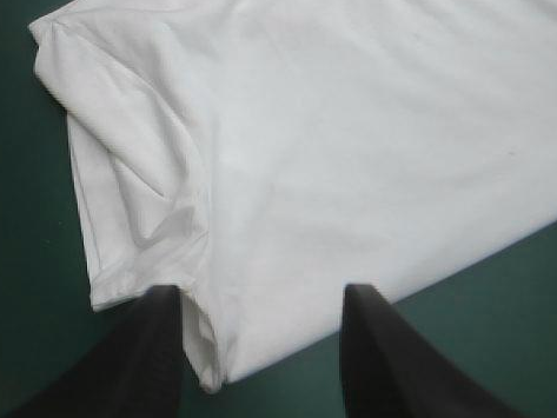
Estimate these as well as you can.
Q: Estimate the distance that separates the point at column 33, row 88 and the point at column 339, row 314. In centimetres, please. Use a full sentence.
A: The point at column 33, row 88 and the point at column 339, row 314 sit about 25.6 centimeters from each other.
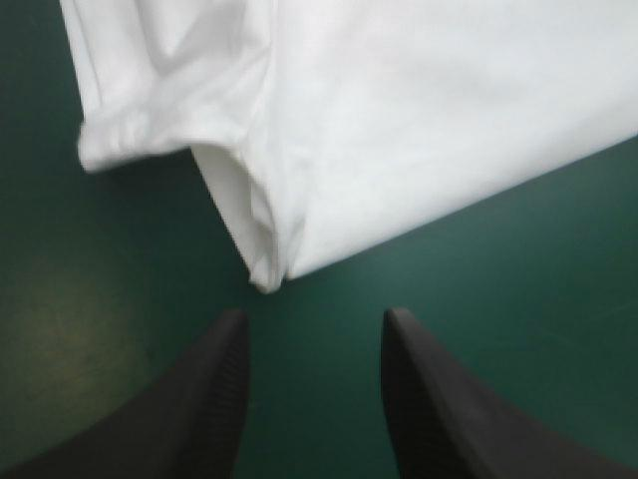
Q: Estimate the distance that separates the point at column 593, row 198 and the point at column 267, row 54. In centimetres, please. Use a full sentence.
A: The point at column 593, row 198 and the point at column 267, row 54 sit about 16.4 centimeters from each other.
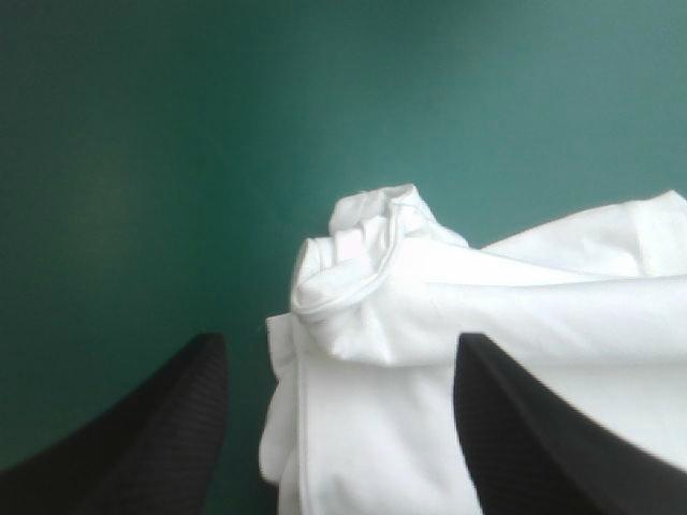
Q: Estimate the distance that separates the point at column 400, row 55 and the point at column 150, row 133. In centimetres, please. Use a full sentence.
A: The point at column 400, row 55 and the point at column 150, row 133 sit about 14.0 centimeters from each other.
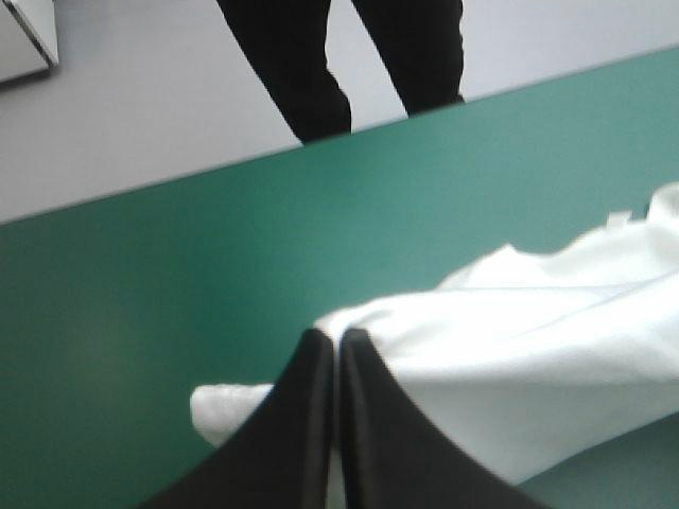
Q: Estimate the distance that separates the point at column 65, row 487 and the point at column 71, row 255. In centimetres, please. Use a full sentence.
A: The point at column 65, row 487 and the point at column 71, row 255 sit about 18.0 centimeters from each other.
